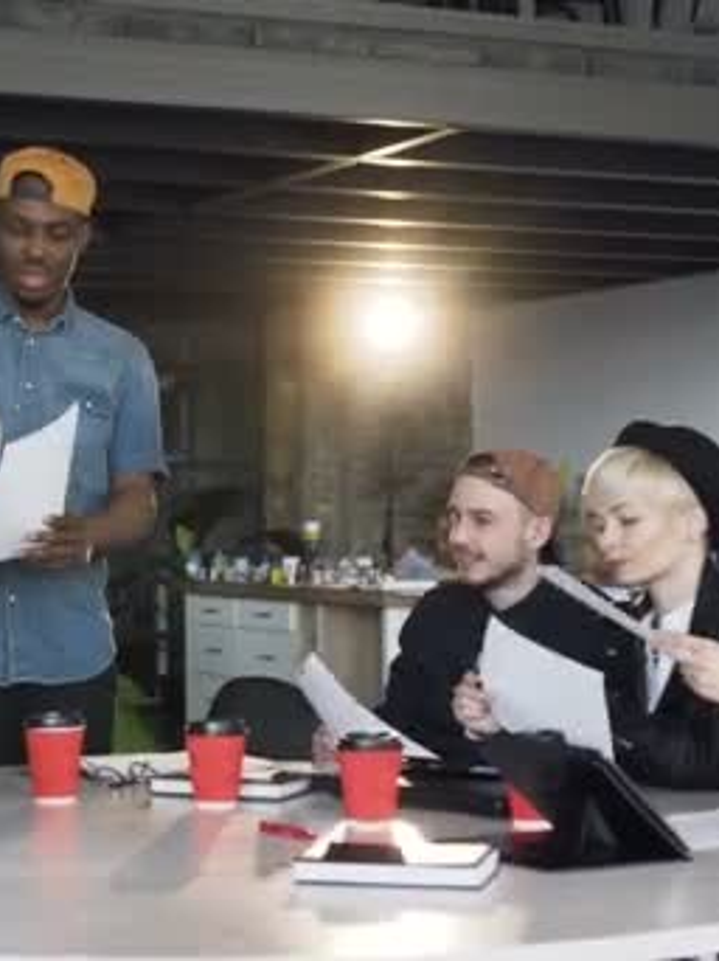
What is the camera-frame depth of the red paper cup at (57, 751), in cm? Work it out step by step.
Edge pixels: (54, 710), (54, 803)
Real size across the view: about 13.1 cm
Size in the image = 803 - 710 = 93 px
Focal length: about 1950 px
Distance from the camera = focal length * real size / size in the image = 1950 * 13.1 / 93 = 274.7 cm
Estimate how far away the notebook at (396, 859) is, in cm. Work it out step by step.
Edge pixels: (294, 859), (500, 864)
Real size across the view: about 21.9 cm
Size in the image = sqrt((500 - 294)^2 + (864 - 859)^2) = 206 px
Distance from the camera = focal length * real size / size in the image = 1950 * 21.9 / 206 = 207.3 cm
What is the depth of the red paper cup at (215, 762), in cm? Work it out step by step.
Edge pixels: (215, 718), (215, 805)
Real size across the view: about 11.9 cm
Size in the image = 805 - 718 = 87 px
Distance from the camera = focal length * real size / size in the image = 1950 * 11.9 / 87 = 266.7 cm
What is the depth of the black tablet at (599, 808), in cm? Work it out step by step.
Edge pixels: (507, 853), (690, 853)
Real size across the view: about 20.8 cm
Size in the image = 690 - 507 = 183 px
Distance from the camera = focal length * real size / size in the image = 1950 * 20.8 / 183 = 221.6 cm
